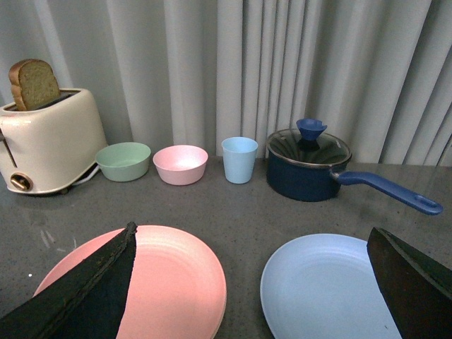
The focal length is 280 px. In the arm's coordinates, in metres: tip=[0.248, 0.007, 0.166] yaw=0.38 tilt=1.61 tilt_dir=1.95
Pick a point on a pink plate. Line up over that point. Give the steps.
Pink plate: pixel (176, 298)
Spot straight below the gripper: below the picture
Offset right in the picture ≈ -0.074 m
Offset up in the picture ≈ 0.160 m
Picture right, in the arm's axes = (cos(yaw), sin(yaw)) = (cos(0.38), sin(0.38)) = (0.929, 0.371)
Picture up, in the arm's axes = (-sin(yaw), cos(yaw)) = (-0.371, 0.929)
Move = offset right × picture right + offset up × picture up = -0.074 × (0.929, 0.371) + 0.160 × (-0.371, 0.929) = (-0.128, 0.121) m
Target = tip + move = (0.248, 0.007) + (-0.128, 0.121) = (0.120, 0.128) m
Distance to move = √((-0.128)² + 0.121²) = 0.176 m
Lined up to begin with (within 0.02 m)? 0.176 ≥ 0.02, so no
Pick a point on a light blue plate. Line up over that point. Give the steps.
Light blue plate: pixel (320, 293)
Spot straight below the gripper: below the picture
Offset right in the picture ≈ 0.114 m
Offset up in the picture ≈ 0.174 m
Picture right, in the arm's axes = (cos(yaw), sin(yaw)) = (cos(0.38), sin(0.38)) = (0.929, 0.371)
Picture up, in the arm's axes = (-sin(yaw), cos(yaw)) = (-0.371, 0.929)
Move = offset right × picture right + offset up × picture up = 0.114 × (0.929, 0.371) + 0.174 × (-0.371, 0.929) = (0.041, 0.204) m
Target = tip + move = (0.248, 0.007) + (0.041, 0.204) = (0.289, 0.211) m
Distance to move = √(0.041² + 0.204²) = 0.208 m
Lined up to begin with (within 0.02 m)? 0.208 ≥ 0.02, so no
